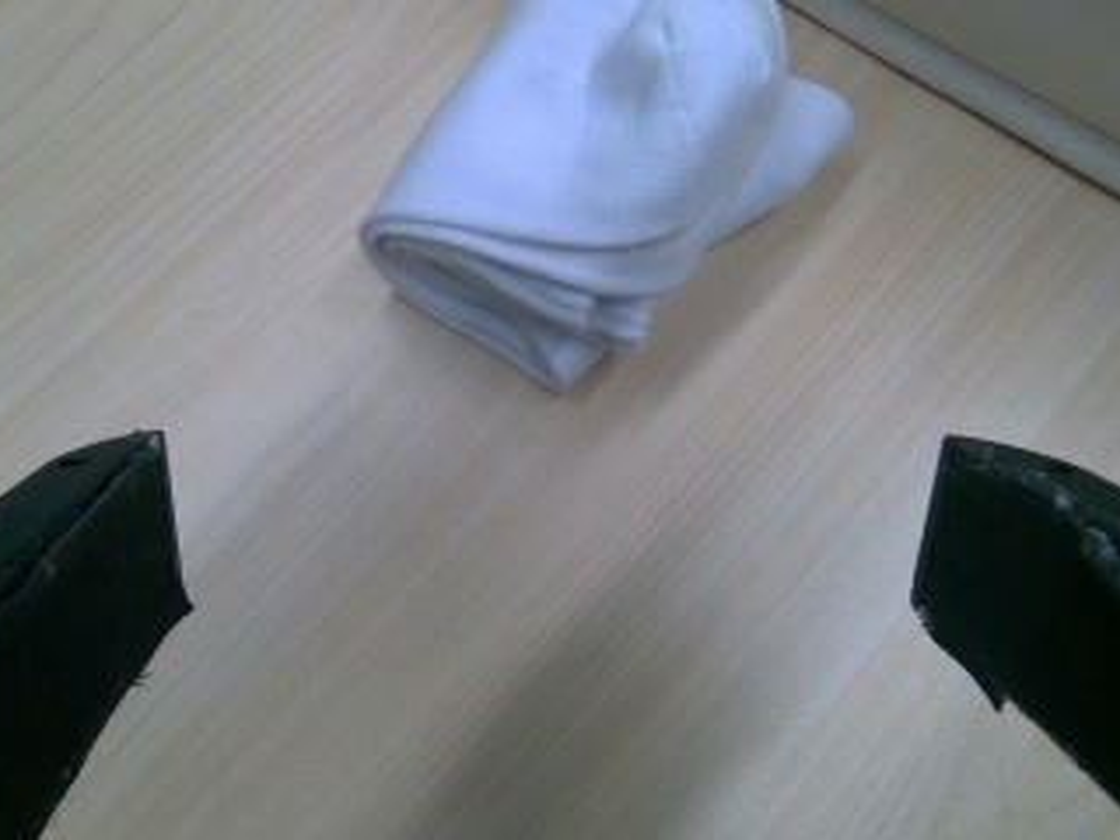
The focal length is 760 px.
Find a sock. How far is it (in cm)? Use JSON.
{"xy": [610, 173], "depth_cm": 14.8}
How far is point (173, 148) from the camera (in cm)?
21.0
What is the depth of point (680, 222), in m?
0.150
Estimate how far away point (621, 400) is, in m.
0.177
